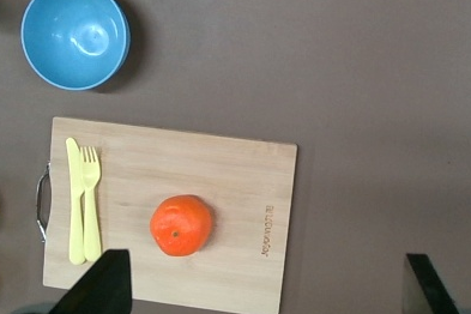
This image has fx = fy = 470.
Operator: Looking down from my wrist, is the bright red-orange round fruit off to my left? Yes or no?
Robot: yes
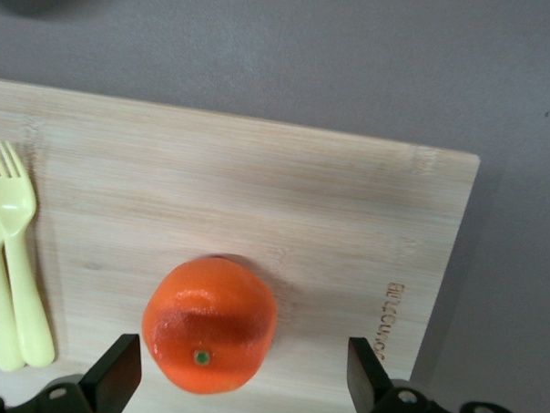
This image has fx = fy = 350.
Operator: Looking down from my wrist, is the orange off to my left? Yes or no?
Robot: yes
